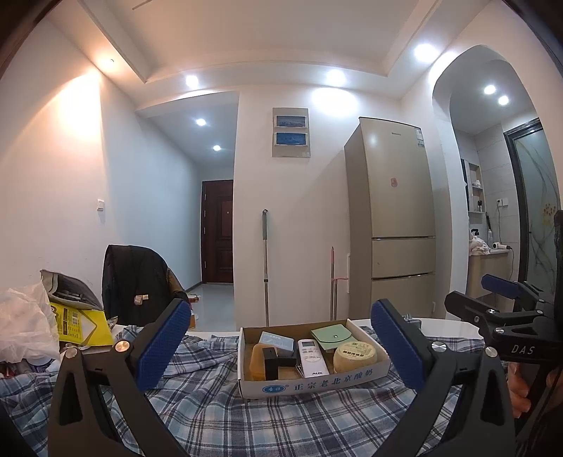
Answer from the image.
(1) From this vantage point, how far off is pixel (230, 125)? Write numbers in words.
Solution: Two hundred fifty-nine centimetres
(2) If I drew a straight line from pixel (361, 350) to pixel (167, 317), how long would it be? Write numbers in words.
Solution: Thirty-two centimetres
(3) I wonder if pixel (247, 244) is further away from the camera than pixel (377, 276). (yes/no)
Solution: Yes
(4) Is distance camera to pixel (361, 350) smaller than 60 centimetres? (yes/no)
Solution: Yes
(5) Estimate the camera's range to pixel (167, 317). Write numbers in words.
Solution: Nine centimetres
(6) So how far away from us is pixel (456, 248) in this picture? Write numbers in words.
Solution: One hundred thirty centimetres
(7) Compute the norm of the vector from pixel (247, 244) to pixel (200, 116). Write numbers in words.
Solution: One hundred eighty-four centimetres
